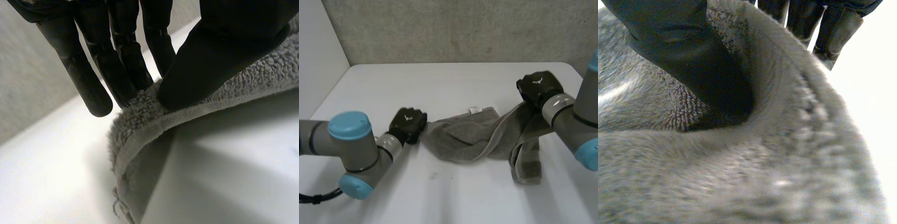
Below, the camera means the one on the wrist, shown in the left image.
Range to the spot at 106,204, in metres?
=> Approximately 0.269 metres
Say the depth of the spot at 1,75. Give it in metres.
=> Approximately 0.493 metres
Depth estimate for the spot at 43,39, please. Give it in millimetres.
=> Approximately 536 millimetres
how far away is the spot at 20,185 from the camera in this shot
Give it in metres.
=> Approximately 0.353 metres
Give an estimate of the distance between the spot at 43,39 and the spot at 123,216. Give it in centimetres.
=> Approximately 53.6 centimetres
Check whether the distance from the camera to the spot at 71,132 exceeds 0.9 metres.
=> Nope
